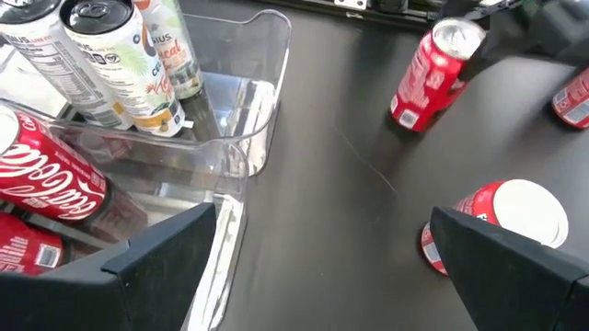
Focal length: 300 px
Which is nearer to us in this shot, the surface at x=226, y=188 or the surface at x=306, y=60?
surface at x=226, y=188
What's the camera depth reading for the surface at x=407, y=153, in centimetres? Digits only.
38.6
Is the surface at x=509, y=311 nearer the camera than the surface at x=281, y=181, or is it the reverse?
surface at x=509, y=311
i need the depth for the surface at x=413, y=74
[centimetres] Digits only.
33.0
